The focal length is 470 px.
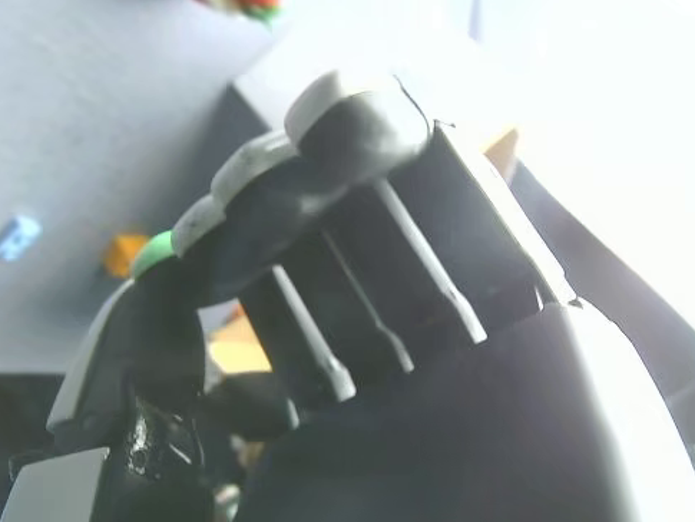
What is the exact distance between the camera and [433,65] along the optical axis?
0.35 metres

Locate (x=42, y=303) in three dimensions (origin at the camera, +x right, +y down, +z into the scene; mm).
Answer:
(-257, 36, 397)

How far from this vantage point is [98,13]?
0.861 ft

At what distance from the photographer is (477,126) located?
328 millimetres

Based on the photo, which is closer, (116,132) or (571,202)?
(116,132)

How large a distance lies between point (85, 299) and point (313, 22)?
0.999 feet

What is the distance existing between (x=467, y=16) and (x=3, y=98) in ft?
1.36

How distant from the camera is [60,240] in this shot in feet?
1.19

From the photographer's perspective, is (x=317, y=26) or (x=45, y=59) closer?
(x=45, y=59)

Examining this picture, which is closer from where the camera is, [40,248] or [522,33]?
[40,248]

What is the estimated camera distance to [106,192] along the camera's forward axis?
355 millimetres

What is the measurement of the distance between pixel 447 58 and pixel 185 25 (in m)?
0.18

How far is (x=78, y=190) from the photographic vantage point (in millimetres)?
337

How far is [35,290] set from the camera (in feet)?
1.25

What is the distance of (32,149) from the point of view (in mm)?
294

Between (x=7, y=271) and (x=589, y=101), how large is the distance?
21.54 inches

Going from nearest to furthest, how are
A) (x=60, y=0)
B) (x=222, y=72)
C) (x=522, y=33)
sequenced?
(x=60, y=0)
(x=222, y=72)
(x=522, y=33)

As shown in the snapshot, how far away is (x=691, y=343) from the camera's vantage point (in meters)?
0.60

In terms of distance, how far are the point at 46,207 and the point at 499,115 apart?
1.036 feet

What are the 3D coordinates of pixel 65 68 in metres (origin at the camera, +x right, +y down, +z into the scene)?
(-0.157, -0.107, 0.272)

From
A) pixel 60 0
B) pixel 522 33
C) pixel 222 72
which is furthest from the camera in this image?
pixel 522 33

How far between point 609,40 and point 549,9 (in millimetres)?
61

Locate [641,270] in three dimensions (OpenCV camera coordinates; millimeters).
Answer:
(390, 13, 625)
